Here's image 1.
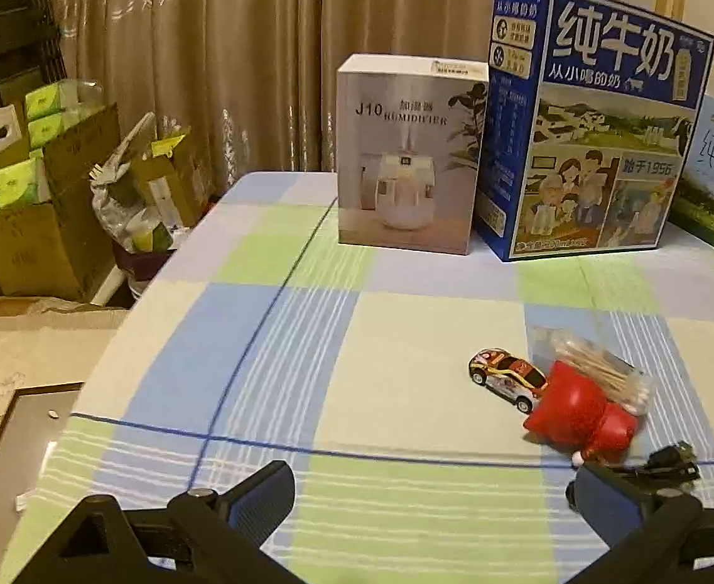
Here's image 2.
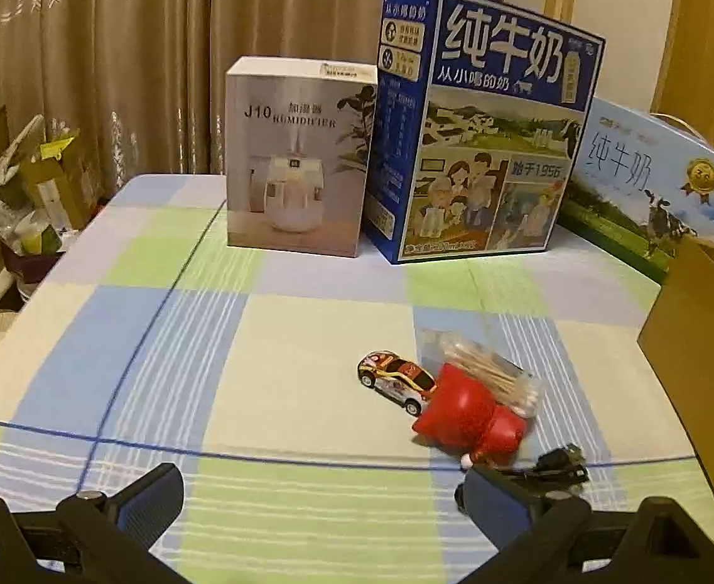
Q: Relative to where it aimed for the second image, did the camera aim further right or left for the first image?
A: left
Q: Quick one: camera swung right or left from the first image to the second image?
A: right
